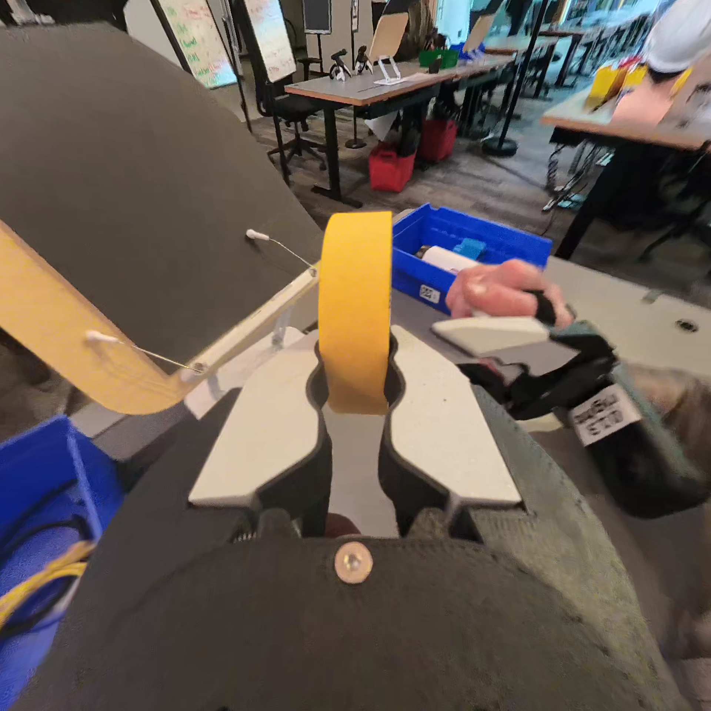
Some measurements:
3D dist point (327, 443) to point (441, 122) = 376.0 cm
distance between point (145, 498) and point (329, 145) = 277.9 cm
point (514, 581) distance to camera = 4.7 cm
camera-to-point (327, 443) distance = 7.9 cm
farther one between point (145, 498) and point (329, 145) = point (329, 145)
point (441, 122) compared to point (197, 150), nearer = point (197, 150)
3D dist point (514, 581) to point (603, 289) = 81.2 cm
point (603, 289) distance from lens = 64.9 cm
